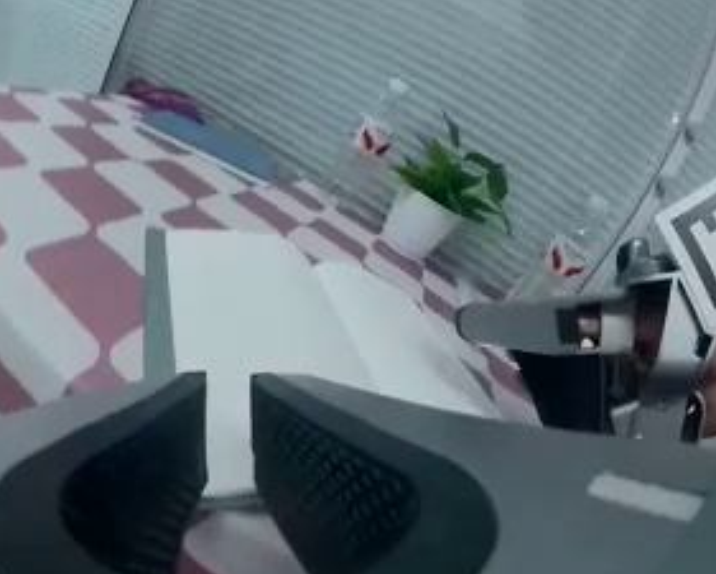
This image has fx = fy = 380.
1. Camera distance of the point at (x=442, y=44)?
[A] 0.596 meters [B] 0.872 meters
A
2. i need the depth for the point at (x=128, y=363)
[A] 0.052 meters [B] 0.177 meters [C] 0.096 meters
B
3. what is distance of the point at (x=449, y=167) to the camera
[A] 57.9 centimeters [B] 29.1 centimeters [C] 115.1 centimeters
A
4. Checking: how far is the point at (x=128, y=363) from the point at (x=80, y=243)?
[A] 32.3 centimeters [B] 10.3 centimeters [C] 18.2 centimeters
B
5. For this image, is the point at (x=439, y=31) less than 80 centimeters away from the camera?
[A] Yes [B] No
A
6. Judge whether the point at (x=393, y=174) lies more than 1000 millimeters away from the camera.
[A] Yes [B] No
B
